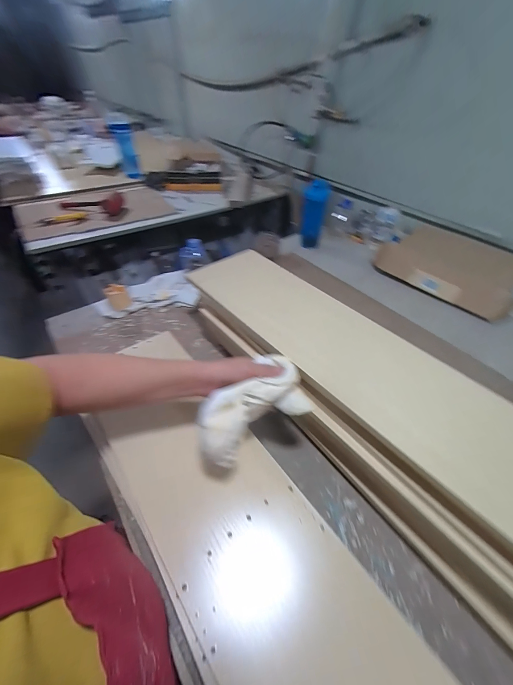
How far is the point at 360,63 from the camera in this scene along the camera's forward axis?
3.366 feet

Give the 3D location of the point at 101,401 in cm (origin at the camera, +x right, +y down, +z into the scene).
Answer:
(-20.0, 7.6, 35.1)

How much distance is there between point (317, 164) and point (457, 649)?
182.1cm

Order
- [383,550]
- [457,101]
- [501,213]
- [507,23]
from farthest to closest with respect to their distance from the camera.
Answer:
[501,213], [457,101], [507,23], [383,550]

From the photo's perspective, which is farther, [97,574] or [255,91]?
[255,91]

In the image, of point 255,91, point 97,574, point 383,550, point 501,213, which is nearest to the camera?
point 97,574

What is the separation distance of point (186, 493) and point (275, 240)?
892mm

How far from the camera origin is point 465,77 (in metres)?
0.972

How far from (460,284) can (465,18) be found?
0.854 m

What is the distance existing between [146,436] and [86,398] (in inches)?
6.36

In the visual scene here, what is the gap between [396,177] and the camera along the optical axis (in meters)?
1.336

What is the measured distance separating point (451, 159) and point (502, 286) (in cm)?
77.9

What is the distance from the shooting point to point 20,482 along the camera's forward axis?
21.2 cm

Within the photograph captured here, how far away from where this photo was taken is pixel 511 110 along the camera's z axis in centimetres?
103.6

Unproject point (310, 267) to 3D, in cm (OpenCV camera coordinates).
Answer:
(20.0, -27.8, 101.2)

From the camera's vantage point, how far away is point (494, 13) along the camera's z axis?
84.0 cm

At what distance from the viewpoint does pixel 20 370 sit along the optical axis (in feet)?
0.919

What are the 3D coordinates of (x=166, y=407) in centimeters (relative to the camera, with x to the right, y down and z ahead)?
(-16.7, 11.9, 50.2)

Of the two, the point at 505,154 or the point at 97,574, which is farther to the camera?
the point at 505,154

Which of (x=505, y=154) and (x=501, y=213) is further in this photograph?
(x=501, y=213)

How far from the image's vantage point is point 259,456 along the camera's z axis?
466 millimetres

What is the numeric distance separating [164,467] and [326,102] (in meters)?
1.710

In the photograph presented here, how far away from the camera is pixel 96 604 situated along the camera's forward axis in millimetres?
199
